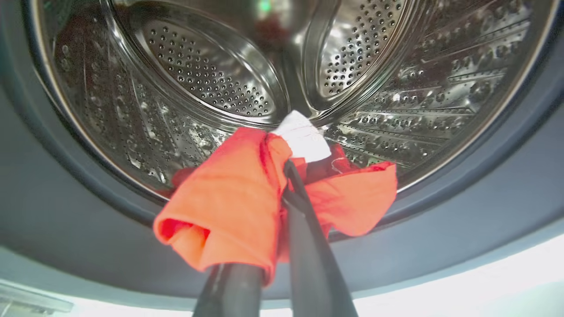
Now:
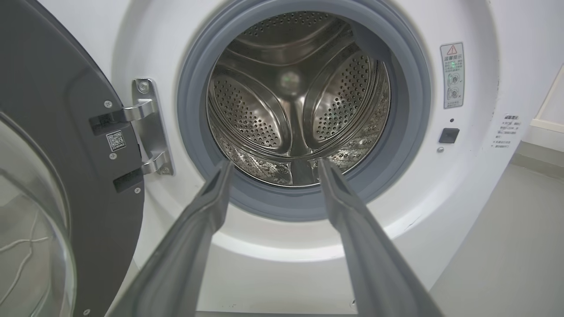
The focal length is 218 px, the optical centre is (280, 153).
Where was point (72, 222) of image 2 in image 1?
out of view
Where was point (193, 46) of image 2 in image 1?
out of view
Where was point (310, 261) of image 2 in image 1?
out of view
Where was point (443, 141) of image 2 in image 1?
out of view
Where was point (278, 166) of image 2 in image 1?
hidden
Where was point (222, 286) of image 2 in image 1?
out of view
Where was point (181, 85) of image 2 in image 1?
out of view
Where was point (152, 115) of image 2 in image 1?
out of view
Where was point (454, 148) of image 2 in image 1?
out of view
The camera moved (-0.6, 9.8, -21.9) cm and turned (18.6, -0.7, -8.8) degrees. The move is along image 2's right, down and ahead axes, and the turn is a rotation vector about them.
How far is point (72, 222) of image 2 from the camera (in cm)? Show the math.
Same point in image 1: out of view, so can't triangulate
Depth ≈ 22.0 cm
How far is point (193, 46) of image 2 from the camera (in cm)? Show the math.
Same point in image 1: out of view, so can't triangulate
Depth ≈ 25.6 cm
